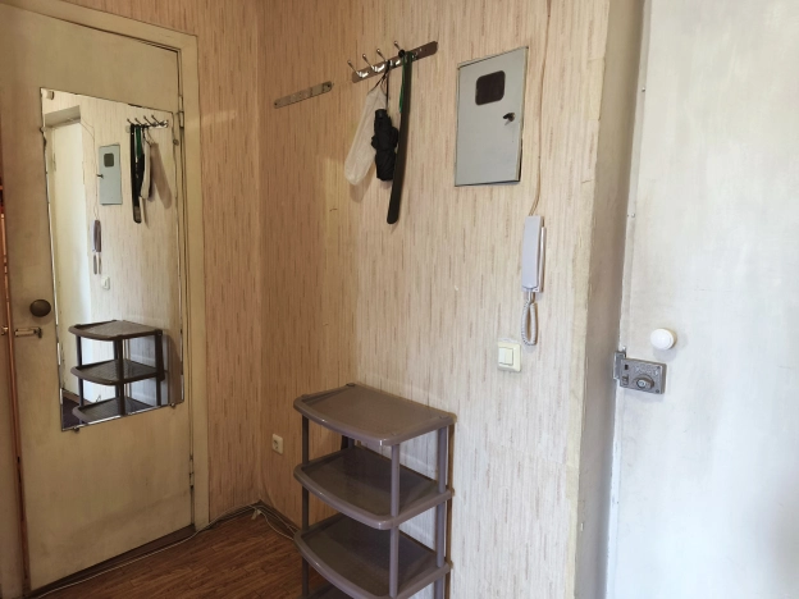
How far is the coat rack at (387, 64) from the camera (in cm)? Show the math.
Edges: (351, 73), (436, 41)
Actual size ~ 29.2 cm
Apparent size = sqrt((436 - 351)**2 + (73 - 41)**2) = 91 px
Focal length ~ 530 px
Depth = focal length * actual size / apparent size = 530 * 29.2 / 91 = 170.1 cm
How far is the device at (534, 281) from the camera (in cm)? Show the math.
Edges: (535, 215), (529, 346)
Actual size ~ 34.1 cm
Apparent size = sqrt((535 - 529)**2 + (346 - 215)**2) = 131 px
Depth = focal length * actual size / apparent size = 530 * 34.1 / 131 = 138.0 cm
